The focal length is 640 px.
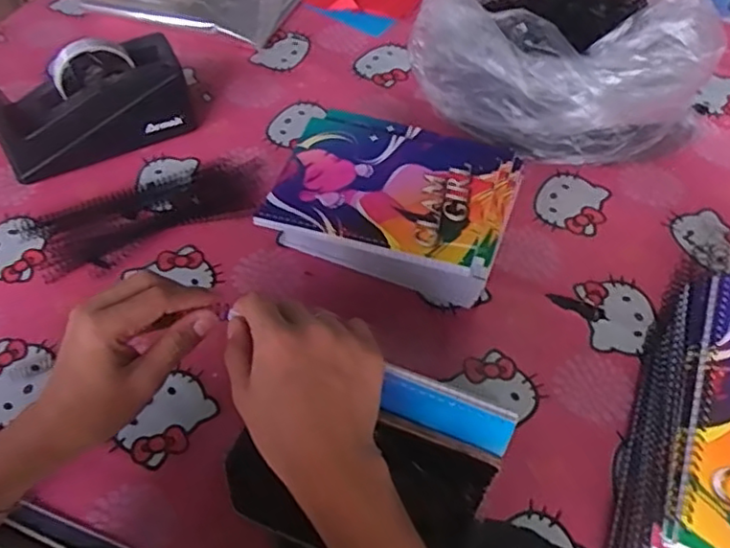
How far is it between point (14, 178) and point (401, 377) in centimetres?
56.1

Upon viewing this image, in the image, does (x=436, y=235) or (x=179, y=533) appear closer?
(x=179, y=533)

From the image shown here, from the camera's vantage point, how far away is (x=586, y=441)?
540mm

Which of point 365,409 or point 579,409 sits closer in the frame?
point 365,409

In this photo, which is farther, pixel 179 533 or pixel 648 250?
pixel 648 250

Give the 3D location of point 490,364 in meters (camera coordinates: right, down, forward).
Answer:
(0.113, 0.081, 0.581)

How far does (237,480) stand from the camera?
52.0cm

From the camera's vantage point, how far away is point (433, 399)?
40.5 centimetres

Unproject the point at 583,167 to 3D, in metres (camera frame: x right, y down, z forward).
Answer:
(0.244, -0.119, 0.711)

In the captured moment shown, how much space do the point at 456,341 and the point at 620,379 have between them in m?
0.148

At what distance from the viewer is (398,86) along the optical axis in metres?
0.810

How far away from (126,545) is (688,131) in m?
0.711

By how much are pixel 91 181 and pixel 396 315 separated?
380 mm

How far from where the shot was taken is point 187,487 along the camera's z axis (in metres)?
0.522

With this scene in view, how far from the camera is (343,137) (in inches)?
25.47

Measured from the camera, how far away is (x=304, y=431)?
0.366 metres

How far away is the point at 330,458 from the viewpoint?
1.202 feet

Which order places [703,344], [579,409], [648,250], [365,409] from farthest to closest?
1. [648,250]
2. [579,409]
3. [703,344]
4. [365,409]

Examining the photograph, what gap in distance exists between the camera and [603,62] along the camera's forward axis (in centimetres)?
65.0

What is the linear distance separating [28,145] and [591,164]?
0.612 meters

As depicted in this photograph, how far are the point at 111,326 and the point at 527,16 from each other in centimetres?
50.9

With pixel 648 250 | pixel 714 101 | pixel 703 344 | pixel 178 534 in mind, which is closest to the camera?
pixel 703 344

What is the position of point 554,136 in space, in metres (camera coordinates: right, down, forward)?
(0.204, -0.148, 0.688)
